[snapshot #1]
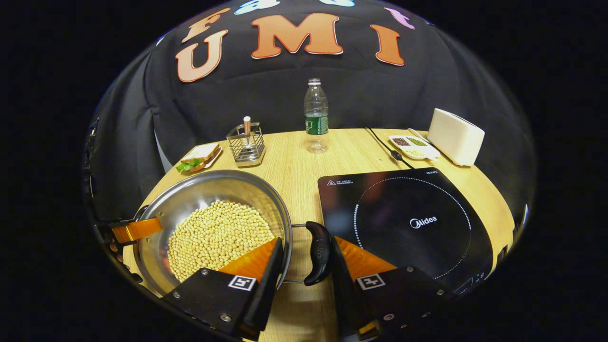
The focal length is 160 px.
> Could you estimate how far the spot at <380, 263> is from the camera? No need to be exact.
Roughly 81 mm from the viewpoint.
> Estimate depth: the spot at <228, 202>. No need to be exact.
Roughly 244 mm from the viewpoint.
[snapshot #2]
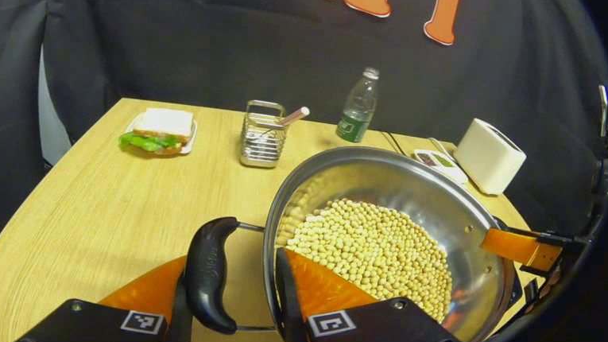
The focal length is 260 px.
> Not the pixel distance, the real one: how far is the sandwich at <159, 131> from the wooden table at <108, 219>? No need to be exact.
~202 mm
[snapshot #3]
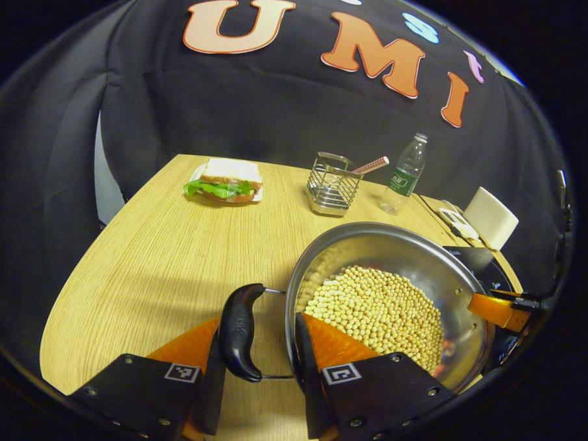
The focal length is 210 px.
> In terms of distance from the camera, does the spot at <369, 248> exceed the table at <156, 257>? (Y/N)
Y
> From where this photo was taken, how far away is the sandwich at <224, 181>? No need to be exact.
It's about 323 mm away.
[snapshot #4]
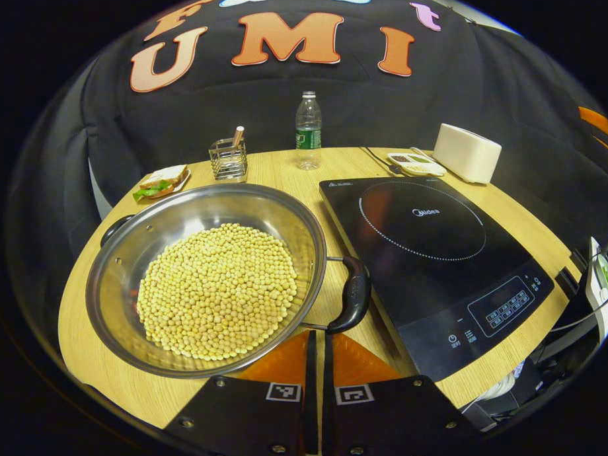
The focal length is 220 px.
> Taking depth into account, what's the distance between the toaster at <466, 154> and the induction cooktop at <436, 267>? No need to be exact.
It's about 467 mm.
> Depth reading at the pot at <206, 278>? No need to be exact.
Somewhere near 220 mm.
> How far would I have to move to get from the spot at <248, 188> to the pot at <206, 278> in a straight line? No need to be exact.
They're about 150 mm apart.
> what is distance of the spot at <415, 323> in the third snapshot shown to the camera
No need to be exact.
198 mm.
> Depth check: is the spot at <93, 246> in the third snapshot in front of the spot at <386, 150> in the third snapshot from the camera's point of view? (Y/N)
Y
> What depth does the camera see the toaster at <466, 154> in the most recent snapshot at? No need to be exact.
413 mm from the camera.
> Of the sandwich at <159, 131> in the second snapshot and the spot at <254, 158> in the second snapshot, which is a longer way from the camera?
The spot at <254, 158> in the second snapshot.
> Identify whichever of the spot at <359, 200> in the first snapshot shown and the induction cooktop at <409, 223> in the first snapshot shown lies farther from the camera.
The spot at <359, 200> in the first snapshot shown is further away.
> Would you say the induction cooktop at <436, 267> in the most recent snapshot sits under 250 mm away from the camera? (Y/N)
Y
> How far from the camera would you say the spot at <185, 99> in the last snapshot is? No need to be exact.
The spot at <185, 99> in the last snapshot sits about 524 mm away.
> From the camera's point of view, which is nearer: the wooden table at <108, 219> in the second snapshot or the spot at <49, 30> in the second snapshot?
It's the wooden table at <108, 219> in the second snapshot.
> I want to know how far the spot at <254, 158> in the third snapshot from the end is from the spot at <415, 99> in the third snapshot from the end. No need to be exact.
Close to 674 mm.
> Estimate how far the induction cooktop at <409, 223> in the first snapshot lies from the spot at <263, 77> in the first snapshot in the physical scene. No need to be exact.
Approximately 676 mm.
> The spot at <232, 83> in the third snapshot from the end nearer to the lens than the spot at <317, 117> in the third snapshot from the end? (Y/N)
Y
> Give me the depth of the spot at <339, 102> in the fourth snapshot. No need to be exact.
That's 628 mm.
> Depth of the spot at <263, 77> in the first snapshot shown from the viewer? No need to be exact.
Estimated at 471 mm.
